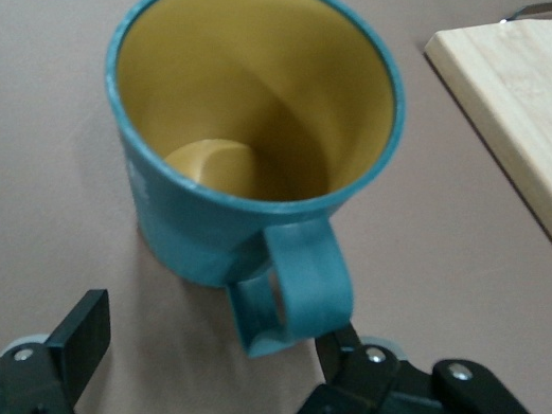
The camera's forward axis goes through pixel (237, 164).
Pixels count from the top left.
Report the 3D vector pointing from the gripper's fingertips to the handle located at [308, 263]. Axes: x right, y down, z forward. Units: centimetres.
[2.7, -3.9, -6.7]
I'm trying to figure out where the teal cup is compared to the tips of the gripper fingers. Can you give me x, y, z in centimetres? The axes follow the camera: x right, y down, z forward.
[1.9, -9.2, 1.2]
